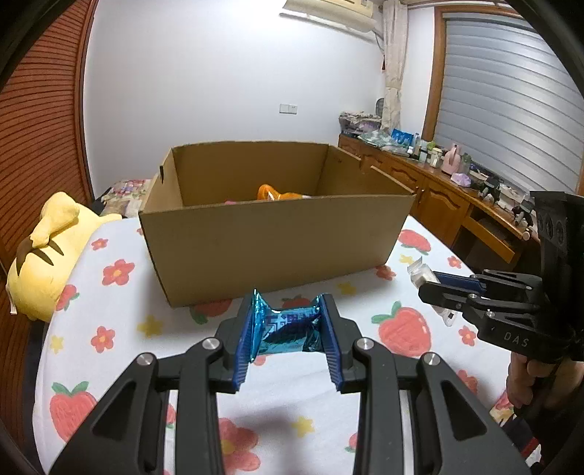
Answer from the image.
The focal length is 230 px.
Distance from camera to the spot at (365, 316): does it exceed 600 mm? no
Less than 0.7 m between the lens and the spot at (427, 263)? yes
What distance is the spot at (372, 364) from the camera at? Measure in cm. 6.6 cm
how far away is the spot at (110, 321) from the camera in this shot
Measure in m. 0.180 m
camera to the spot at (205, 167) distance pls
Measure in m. 0.359 m
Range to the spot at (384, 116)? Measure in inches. 69.9 in
